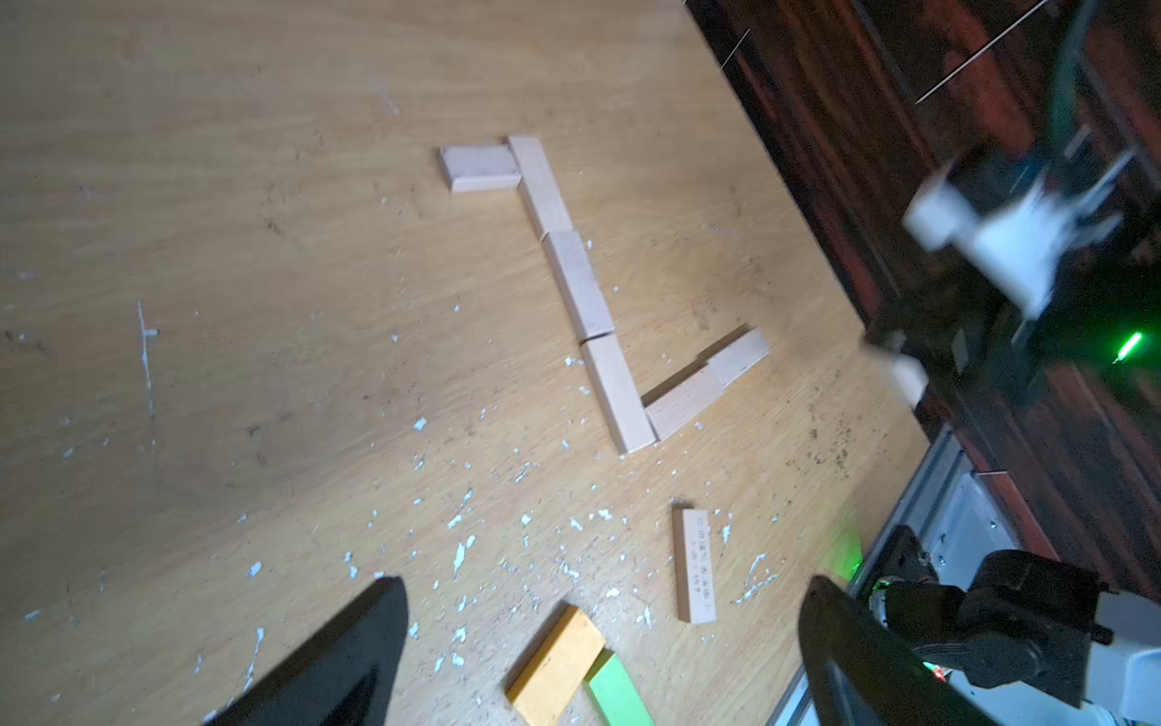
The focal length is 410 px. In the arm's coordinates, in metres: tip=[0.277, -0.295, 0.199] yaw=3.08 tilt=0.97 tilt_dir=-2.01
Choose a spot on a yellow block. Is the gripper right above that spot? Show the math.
Yellow block: at (542, 691)
Going straight down, the gripper lands at: (449, 572)
Gap right in the image ≈ 0.058 m
Gap up in the image ≈ -0.060 m
Image right, in the arm's axes = (cos(yaw), sin(yaw)) = (cos(3.08), sin(3.08)) = (-0.998, 0.062)
Image up, in the arm's axes = (-sin(yaw), cos(yaw)) = (-0.062, -0.998)
Move = gap right × image right + gap up × image up = 0.058 × (-0.998, 0.062) + (-0.060) × (-0.062, -0.998) = (-0.054, 0.063) m
New position = tip + move = (0.277, -0.295) + (-0.054, 0.063) = (0.223, -0.232) m
Distance to move = √((-0.054)² + 0.063²) = 0.083 m
Lined up (within 0.02 m)? 0.083 ≥ 0.02, so no
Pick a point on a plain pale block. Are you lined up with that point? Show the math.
Plain pale block: at (590, 316)
Going straight down, the gripper lands at: (449, 572)
Gap right in the image ≈ 0.085 m
Gap up in the image ≈ 0.180 m
Image right, in the arm's axes = (cos(yaw), sin(yaw)) = (cos(3.08), sin(3.08)) = (-0.998, 0.062)
Image up, in the arm's axes = (-sin(yaw), cos(yaw)) = (-0.062, -0.998)
Move = gap right × image right + gap up × image up = 0.085 × (-0.998, 0.062) + 0.180 × (-0.062, -0.998) = (-0.096, -0.174) m
New position = tip + move = (0.277, -0.295) + (-0.096, -0.174) = (0.181, -0.469) m
Distance to move = √((-0.096)² + (-0.174)²) = 0.199 m
Lined up (within 0.02 m)? 0.199 ≥ 0.02, so no
